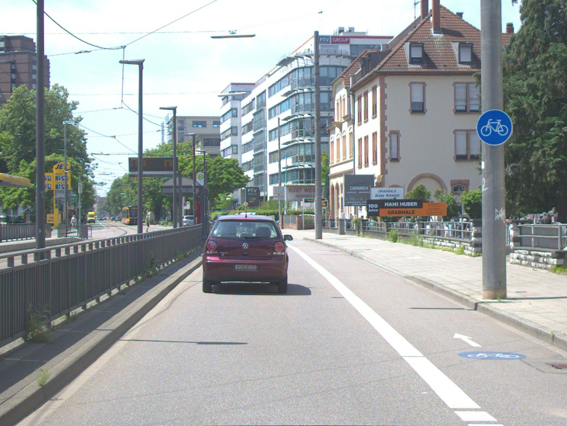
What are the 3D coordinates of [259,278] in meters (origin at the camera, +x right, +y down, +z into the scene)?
(-0.43, 1.18, 21.96)

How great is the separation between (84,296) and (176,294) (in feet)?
20.1

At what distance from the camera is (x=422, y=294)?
79.0 ft

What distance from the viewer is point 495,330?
16792mm

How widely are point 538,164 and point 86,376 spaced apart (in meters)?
35.5

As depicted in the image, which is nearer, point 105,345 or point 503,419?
point 503,419

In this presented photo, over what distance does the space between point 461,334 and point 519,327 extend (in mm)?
1198

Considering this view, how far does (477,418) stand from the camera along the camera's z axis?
929 cm

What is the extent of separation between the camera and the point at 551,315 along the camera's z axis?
17859 mm

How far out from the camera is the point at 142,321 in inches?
655

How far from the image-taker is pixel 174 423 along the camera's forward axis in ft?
29.5

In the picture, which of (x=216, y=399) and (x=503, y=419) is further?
(x=216, y=399)

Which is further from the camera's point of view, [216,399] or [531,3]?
[531,3]

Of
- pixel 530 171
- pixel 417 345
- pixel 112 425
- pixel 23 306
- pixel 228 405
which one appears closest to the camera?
pixel 112 425

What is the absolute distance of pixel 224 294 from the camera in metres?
23.4

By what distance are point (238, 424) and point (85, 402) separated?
5.11ft

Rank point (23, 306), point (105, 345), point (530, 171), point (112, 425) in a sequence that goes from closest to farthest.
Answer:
point (112, 425) → point (23, 306) → point (105, 345) → point (530, 171)

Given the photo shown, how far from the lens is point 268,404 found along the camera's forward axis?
9.89m

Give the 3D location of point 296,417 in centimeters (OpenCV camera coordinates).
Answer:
(9, 153, 917)

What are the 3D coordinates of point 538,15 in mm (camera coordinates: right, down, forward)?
(9732, -7478, 46170)

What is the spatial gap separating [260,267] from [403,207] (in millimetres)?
51167

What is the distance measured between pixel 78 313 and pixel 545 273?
15679 millimetres

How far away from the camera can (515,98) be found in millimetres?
45383
